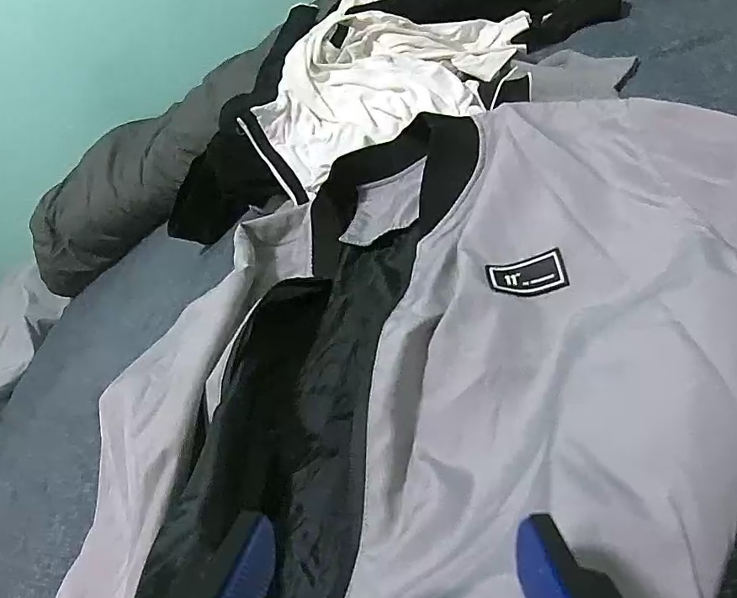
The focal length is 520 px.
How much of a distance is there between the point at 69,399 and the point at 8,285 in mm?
1051

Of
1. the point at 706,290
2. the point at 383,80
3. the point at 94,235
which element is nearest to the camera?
the point at 706,290

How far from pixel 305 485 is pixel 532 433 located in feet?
0.422

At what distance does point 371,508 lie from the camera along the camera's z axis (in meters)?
0.213

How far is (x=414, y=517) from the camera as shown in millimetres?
204

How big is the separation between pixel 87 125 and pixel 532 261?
4.757 feet

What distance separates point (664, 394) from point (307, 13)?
0.937m

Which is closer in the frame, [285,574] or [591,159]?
[285,574]

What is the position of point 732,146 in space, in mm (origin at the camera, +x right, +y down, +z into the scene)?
(210, -101, 244)

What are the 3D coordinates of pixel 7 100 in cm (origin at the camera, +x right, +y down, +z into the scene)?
(-110.2, -66.7, 123.9)

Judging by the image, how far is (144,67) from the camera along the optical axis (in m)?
1.180

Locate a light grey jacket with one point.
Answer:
[607, 353]

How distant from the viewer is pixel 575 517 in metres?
0.140

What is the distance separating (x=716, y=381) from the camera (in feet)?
0.492

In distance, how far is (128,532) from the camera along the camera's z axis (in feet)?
0.885

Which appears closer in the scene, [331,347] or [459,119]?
[331,347]

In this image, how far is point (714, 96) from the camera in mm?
327

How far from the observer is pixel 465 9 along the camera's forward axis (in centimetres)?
70.0
